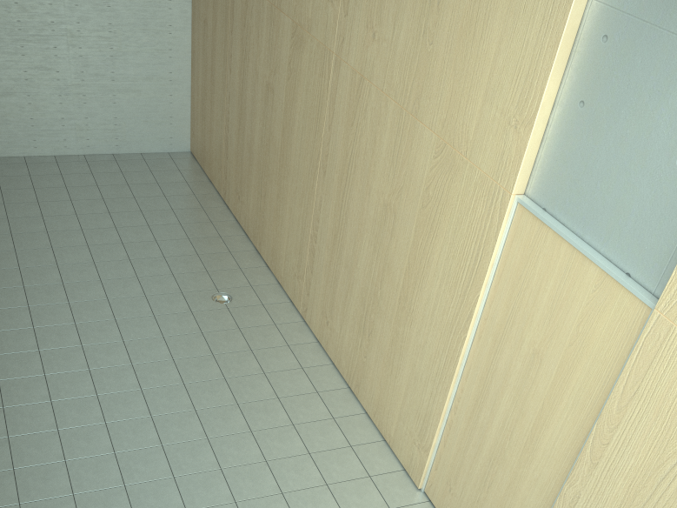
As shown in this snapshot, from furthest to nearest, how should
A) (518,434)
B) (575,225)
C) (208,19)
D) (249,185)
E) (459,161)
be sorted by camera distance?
1. (208,19)
2. (249,185)
3. (459,161)
4. (518,434)
5. (575,225)

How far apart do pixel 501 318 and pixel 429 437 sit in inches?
41.3

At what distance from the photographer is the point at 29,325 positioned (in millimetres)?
5902

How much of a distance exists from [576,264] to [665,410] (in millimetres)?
812

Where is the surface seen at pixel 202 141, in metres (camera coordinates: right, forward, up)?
(-1.52, 8.97, 1.19)

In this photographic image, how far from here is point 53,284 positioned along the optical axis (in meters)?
6.50

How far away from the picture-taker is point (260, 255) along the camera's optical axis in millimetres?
7493

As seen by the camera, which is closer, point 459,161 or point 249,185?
point 459,161

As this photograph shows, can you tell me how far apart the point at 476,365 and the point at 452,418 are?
433 mm

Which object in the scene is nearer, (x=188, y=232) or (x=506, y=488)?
(x=506, y=488)

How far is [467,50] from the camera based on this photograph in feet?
14.0

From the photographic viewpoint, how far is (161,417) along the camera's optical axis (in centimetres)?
514

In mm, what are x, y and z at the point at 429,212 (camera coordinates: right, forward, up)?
(529, 4637, 216)

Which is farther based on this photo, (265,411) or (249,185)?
(249,185)

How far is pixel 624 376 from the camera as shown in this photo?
3.22m

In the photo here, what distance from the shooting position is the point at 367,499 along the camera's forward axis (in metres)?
4.69

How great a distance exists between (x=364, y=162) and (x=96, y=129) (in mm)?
4656

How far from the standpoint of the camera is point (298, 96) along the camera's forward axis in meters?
6.35

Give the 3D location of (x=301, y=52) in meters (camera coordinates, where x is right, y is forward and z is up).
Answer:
(-0.29, 6.24, 1.42)

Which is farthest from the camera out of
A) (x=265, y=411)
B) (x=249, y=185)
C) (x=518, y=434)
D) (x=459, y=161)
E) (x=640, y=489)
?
(x=249, y=185)

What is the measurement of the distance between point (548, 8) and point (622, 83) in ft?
1.74

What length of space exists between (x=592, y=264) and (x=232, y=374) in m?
3.08

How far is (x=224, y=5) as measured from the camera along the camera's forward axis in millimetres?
7853
